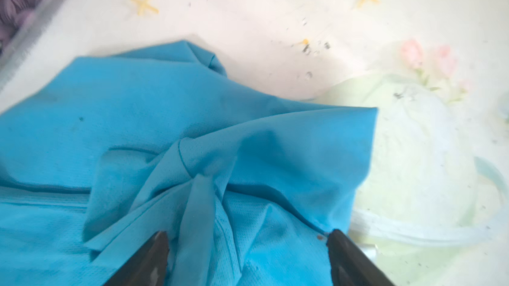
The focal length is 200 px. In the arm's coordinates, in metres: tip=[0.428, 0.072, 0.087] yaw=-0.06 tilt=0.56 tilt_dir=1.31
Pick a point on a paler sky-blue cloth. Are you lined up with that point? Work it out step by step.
Paler sky-blue cloth: pixel (144, 147)
Going straight down, the gripper lands at: (240, 217)
Offset right in the image ~ -0.059 m
Offset up in the image ~ 0.043 m
Image right, in the arm's axes = (cos(yaw), sin(yaw)) = (cos(-0.06), sin(-0.06)) = (0.998, -0.060)
Image up, in the arm's axes = (-sin(yaw), cos(yaw)) = (0.060, 0.998)
Move = offset right * image right + offset up * image up = -0.059 * (0.998, -0.060) + 0.043 * (0.060, 0.998) = (-0.056, 0.046) m
Target = tip + move = (0.428, 0.072) + (-0.056, 0.046) = (0.372, 0.118) m
Length of the move = sqrt((-0.056)**2 + 0.046**2) = 0.072 m
Lined up (within 0.02 m)? 0.072 >= 0.02, so no
